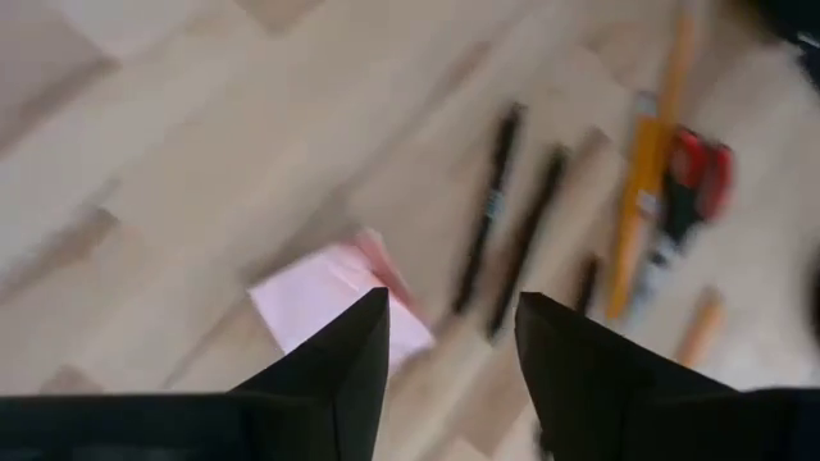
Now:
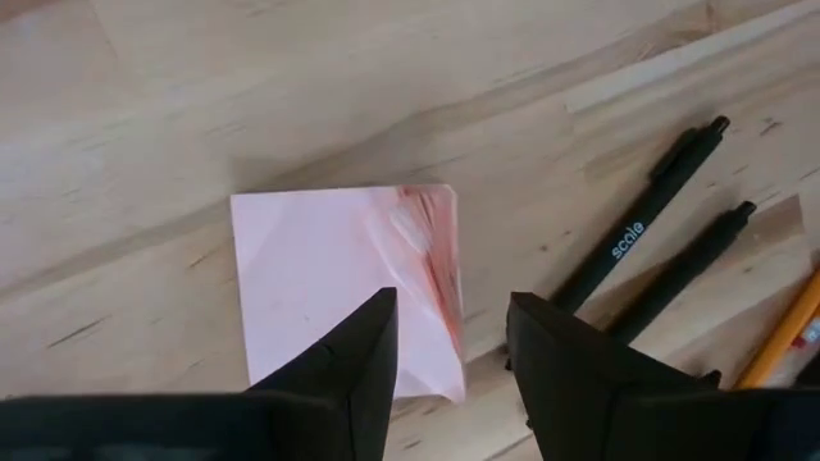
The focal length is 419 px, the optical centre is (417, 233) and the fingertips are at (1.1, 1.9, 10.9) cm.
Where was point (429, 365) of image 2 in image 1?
[405, 335]
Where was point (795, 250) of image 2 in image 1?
[610, 155]
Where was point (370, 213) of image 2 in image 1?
[330, 264]
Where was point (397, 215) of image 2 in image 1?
[346, 259]
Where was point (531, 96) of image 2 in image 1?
[396, 147]
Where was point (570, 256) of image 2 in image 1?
[465, 230]
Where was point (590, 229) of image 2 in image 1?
[470, 208]
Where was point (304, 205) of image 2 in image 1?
[291, 276]
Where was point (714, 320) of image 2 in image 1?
[581, 223]
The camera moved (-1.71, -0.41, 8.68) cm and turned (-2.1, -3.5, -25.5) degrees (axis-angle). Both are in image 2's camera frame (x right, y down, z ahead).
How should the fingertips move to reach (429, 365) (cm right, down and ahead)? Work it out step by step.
In image 1: (405, 335)
Lens distortion: small
Corrected for the turn = (405, 335) rotated by (2.1, 3.5, 25.5) degrees = (391, 310)
Shift in y = 310 − 365 = -55 px
Pixels from centre = 310 − 233 = 77 px
Depth = (focal length × move down − pixels from centre × move ahead) / shift = (419 × (-0.41) − 77 × 8.68) / (-55) = (-171.79 − 668.36) / (-55) = -840.15 / (-55) = 15.3 cm
Right of the camera = (x − centre x) × depth / focal length = (429 − 417) × 15.3 / 419 = 0.4 cm
Down from the camera = (y − centre y) × depth / focal length = (365 − 233) × 15.3 / 419 = 4.8 cm
Offset = (right, down, depth) − fingertips = (0.4, 4.8, 15.3) − (1.1, 1.9, 10.9) = (-0.7, 2.9, 4.4) cm
Is that point where the fingertips would close? no
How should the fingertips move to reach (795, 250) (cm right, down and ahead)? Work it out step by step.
In image 1: (610, 155)
Lens distortion: small
Corrected for the turn = (610, 155) rotated by (2.1, 3.5, 25.5) degrees = (661, 237)
Shift in x = 661 − 795 = -134 px
Pixels from centre = 661 − 417 = 244 px
Depth = (focal length × move right − pixels from centre × move ahead) / shift = (419 × (-1.71) − 244 × 8.68) / (-134) = (-716.49 − 2117.92) / (-134) = -2834.41 / (-134) = 21.2 cm
Right of the camera ≈ 19.4 cm
Down from the camera ≈ 0.9 cm
Offset = (right, down, depth) − fingertips = (19.4, 0.9, 21.2) − (1.1, 1.9, 10.9) = (18.3, -1.0, 10.3) cm
Is that point where the fingertips would close? no
